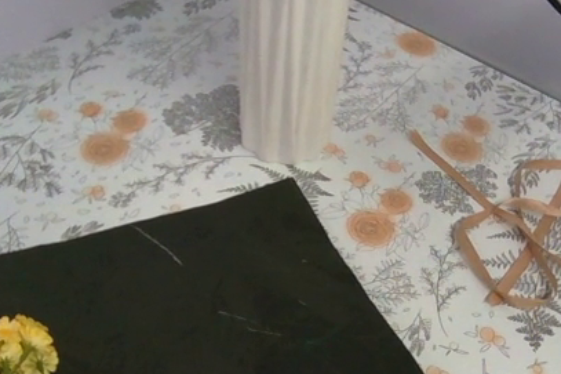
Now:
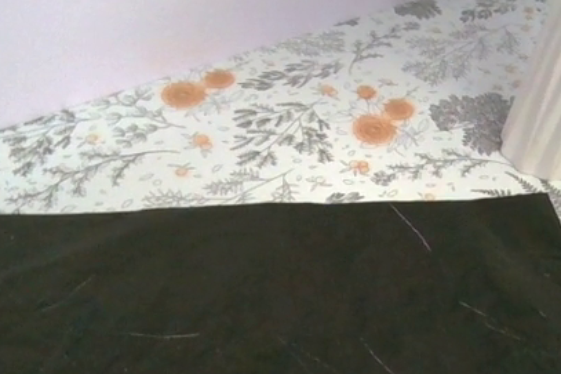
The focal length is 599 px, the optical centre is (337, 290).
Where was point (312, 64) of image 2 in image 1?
[24, 88]
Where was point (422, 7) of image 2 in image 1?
[141, 6]
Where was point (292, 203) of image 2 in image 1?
[23, 250]
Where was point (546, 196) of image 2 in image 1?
[293, 181]
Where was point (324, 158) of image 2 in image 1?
[52, 191]
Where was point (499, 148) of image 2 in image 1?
[240, 141]
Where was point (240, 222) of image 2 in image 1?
out of view
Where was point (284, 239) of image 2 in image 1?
[18, 292]
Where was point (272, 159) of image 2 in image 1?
out of view
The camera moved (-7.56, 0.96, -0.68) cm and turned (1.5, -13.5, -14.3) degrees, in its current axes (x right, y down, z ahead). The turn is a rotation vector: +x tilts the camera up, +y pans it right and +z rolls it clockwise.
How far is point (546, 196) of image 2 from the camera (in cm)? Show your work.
In image 1: (293, 181)
Lens distortion: small
Without the rotation = (293, 181) rotated by (-1.5, 13.5, 14.3) degrees = (460, 206)
Disparity in x = 460 - 546 = -86 px
Pixels from centre = 460 - 337 = 123 px
Depth = (focal length * move right - pixels from centre * move ahead) / disparity = (599 * (-7.56) - 123 * (-0.68)) / (-86) = (-4528.44 - (-83.64)) / (-86) = -4444.8 / (-86) = 51.7 cm
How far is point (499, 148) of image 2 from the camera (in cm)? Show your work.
In image 1: (240, 141)
Lens distortion: small
Without the rotation = (240, 141) rotated by (-1.5, 13.5, 14.3) degrees = (418, 156)
Disparity in x = 418 - 499 = -81 px
Pixels from centre = 418 - 337 = 81 px
Depth = (focal length * move right - pixels from centre * move ahead) / disparity = (599 * (-7.56) - 81 * (-0.68)) / (-81) = (-4528.44 - (-55.08)) / (-81) = -4473.36 / (-81) = 55.2 cm
